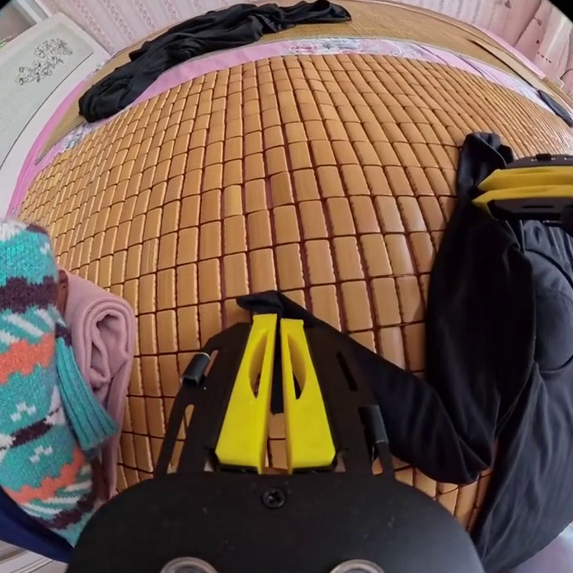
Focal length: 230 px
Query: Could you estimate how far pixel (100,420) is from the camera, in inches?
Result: Estimated at 5.1 inches.
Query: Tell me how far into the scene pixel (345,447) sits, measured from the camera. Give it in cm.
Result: Looks like 5.7 centimetres.
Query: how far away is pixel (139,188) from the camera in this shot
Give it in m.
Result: That's 0.250 metres.
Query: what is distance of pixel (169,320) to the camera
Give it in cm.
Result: About 19.2 centimetres from the camera.
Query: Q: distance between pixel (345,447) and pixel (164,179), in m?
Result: That's roughly 0.304 metres.
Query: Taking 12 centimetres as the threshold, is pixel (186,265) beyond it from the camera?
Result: Yes
